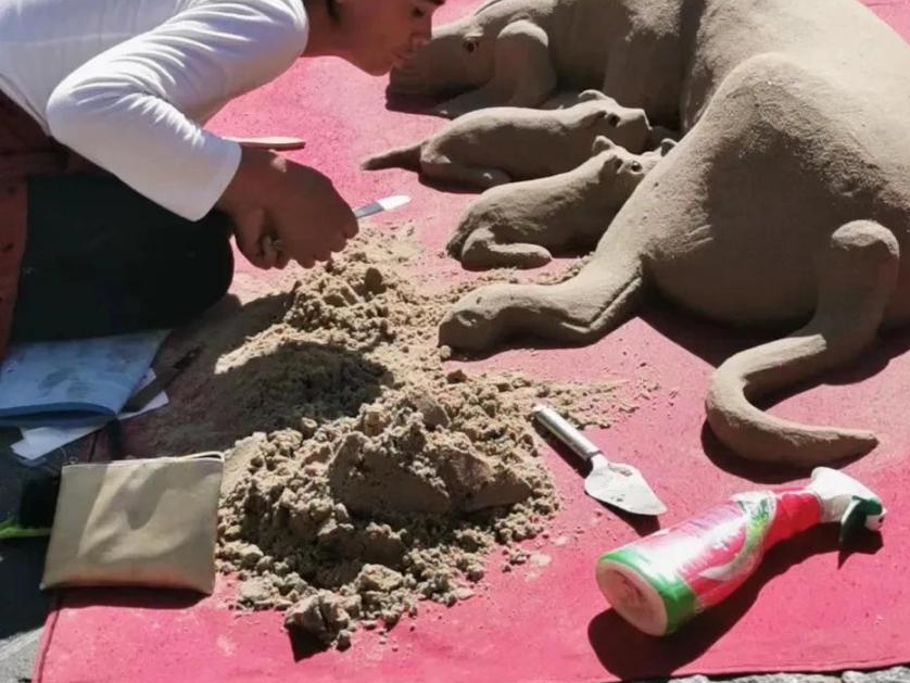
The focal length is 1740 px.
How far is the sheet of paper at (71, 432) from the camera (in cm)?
322.1
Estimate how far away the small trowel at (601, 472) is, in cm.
298.0
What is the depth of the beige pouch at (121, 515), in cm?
286.7
